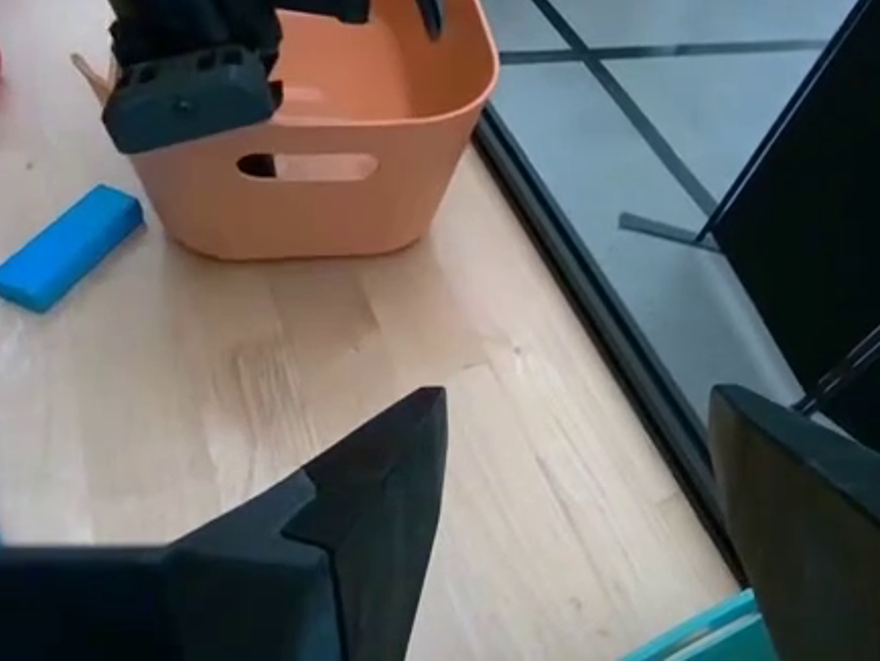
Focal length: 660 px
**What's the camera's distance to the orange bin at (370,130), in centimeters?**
Close to 28.4 cm.

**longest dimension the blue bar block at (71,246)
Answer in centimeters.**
It's 7.5 cm long.

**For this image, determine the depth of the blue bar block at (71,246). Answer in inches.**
Around 12.7 in.

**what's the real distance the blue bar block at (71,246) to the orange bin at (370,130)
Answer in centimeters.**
Estimated: 16.8 cm.

